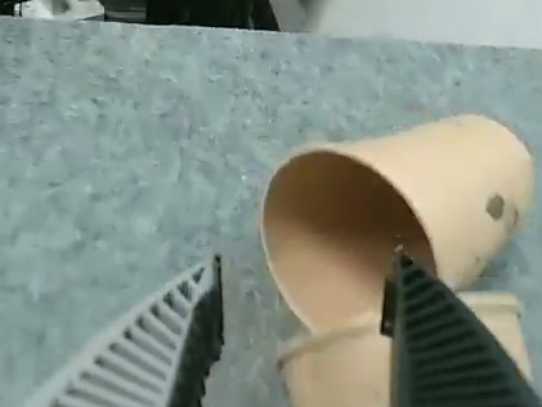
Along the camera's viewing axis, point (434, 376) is 9.3 cm out.
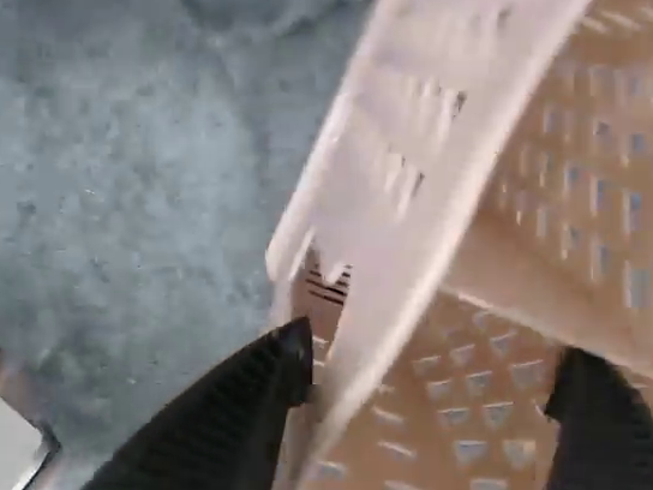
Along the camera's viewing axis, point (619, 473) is 8.5 cm out.
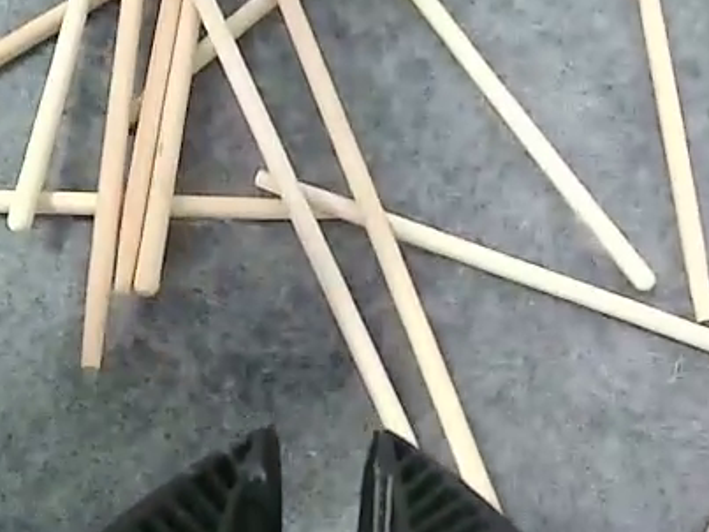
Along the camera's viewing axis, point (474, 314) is 20.3 cm out.
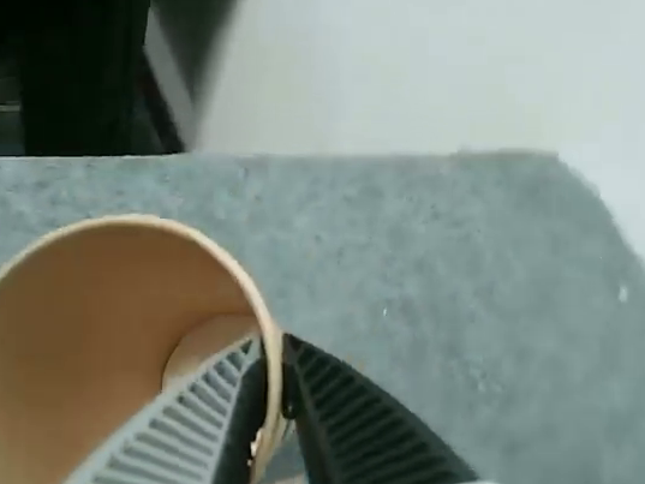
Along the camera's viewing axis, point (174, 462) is 8.5 cm out.
